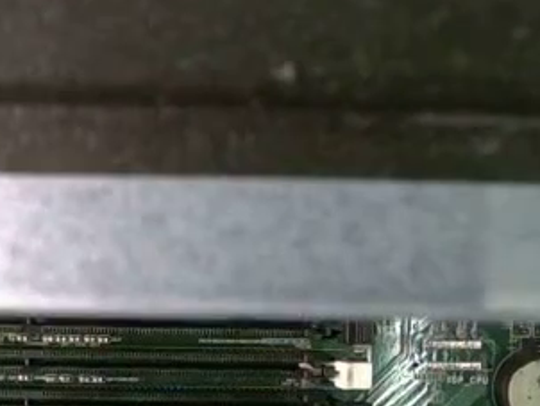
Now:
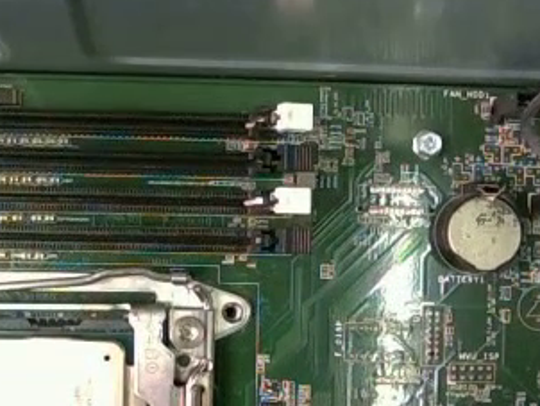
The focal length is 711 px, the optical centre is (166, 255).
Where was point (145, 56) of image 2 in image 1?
hidden
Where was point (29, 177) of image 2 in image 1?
[77, 337]
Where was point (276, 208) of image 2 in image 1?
[336, 380]
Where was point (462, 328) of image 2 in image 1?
out of view
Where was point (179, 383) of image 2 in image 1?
out of view
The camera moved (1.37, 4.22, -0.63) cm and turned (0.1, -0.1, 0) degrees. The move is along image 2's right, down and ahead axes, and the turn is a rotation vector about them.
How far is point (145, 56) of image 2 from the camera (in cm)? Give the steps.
Match in image 1: hidden, so can't triangulate
Depth by eye ≈ 18.1 cm
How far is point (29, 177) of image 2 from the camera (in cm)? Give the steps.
Match in image 1: (77, 337)
Lens distortion: small
Without the rotation = (77, 337) rotated by (-0.1, 0.1, 0) degrees = (78, 338)
Shift in y = 338 − 177 = 161 px
Pixels from centre = 338 − 255 = 83 px
Depth = (focal length × move down − pixels from centre × move ahead) / shift = (711 × 4.22 − 83 × (-0.63)) / 161 = (3000.42 − (-52.29)) / 161 = 3052.71 / 161 = 19.0 cm
